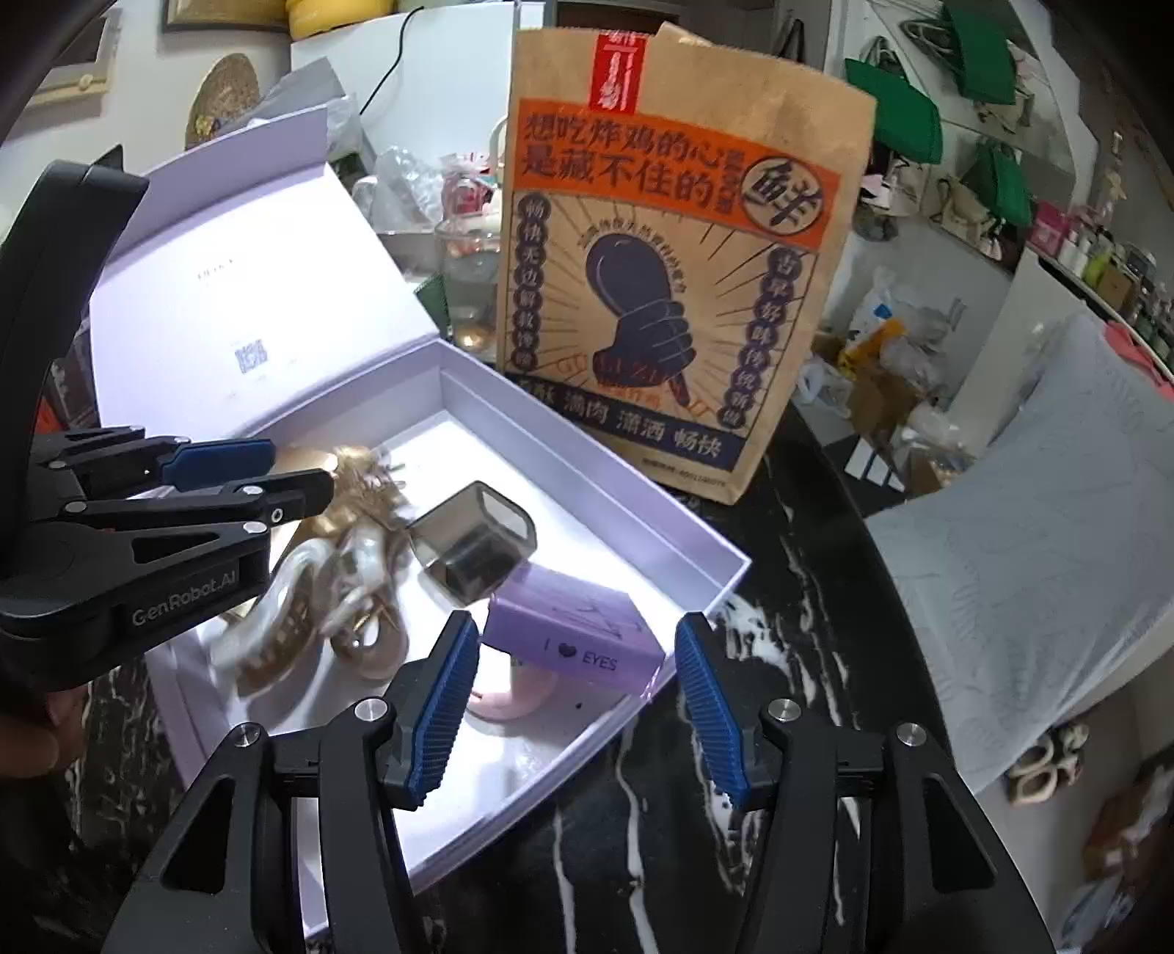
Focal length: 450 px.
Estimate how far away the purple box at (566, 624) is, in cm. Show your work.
True size ≈ 4.7 cm
Edge pixels: (490, 600), (664, 656)
Size in the image = √((664 - 490)² + (656 - 600)²) = 183 px
Depth = focal length · true size / size in the image = 450 · 4.7 / 183 = 11.6 cm
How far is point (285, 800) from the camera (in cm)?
5.7
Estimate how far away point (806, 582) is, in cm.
22.4
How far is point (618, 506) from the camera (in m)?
0.205
